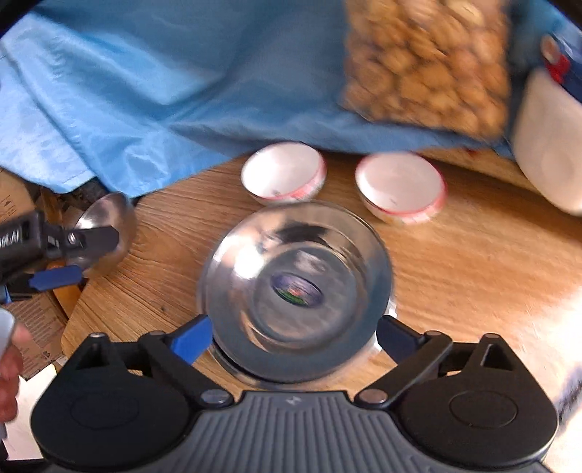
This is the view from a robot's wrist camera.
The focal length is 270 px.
Operator: Depth to the spot at (402,217), please.
(A) 215 millimetres (B) 140 millimetres
Robot: (A) 215 millimetres
Operator: How far into the scene is the spot at (203,34), counting from the camera?
(A) 469 millimetres (B) 221 millimetres (C) 2105 millimetres (D) 994 millimetres
Robot: (B) 221 millimetres
Operator: The spot at (203,34) and the spot at (402,217): distance?
(A) 617 millimetres (B) 289 millimetres
Robot: (B) 289 millimetres
Operator: Compute the depth of the spot at (318,107) in camera coordinates.
(A) 253 millimetres (B) 667 millimetres (C) 411 millimetres (D) 156 millimetres
Robot: (A) 253 millimetres
Operator: Can you tell if the spot at (283,39) is closer to the camera than the spot at (288,386)?
(A) No (B) Yes
Robot: (A) No
Operator: How much distance separates the camera from the spot at (433,265)?
(A) 221 millimetres (B) 132 millimetres
Robot: (A) 221 millimetres
Operator: How far does the camera sit from the spot at (265,250)?
(A) 568 millimetres (B) 248 millimetres (C) 375 millimetres (D) 163 millimetres
Robot: (B) 248 millimetres
